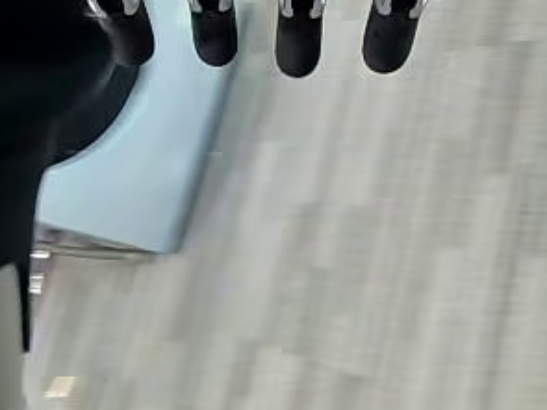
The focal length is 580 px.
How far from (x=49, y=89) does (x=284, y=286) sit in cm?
85.6

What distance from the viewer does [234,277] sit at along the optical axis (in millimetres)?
1005

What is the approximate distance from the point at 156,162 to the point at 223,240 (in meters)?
0.183

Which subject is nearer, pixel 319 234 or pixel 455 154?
pixel 455 154

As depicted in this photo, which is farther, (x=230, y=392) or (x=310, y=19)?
(x=230, y=392)

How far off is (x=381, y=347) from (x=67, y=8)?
2.428ft

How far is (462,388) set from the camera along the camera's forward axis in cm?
66.8

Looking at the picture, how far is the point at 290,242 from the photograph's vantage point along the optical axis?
3.058 feet

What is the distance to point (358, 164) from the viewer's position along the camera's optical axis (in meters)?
0.871

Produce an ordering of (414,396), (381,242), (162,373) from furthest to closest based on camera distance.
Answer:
(162,373)
(381,242)
(414,396)

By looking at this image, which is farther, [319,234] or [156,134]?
[156,134]

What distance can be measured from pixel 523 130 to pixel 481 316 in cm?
22.2

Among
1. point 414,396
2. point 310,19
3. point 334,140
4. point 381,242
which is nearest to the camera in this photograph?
point 310,19

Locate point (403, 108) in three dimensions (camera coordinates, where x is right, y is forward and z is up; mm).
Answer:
(184, 837, 137)

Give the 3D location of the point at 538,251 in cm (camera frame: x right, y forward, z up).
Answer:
(28.7, 64.8, -5.0)

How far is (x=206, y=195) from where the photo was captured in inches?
44.24

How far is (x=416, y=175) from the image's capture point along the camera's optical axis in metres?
0.790

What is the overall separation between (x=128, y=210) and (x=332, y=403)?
18.18 inches

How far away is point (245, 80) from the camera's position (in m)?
1.137

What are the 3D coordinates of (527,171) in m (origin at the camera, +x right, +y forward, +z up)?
(0.290, 0.682, 0.039)

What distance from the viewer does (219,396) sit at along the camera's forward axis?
3.130ft

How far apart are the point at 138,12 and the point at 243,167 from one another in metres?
0.920

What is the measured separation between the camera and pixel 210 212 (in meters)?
1.107
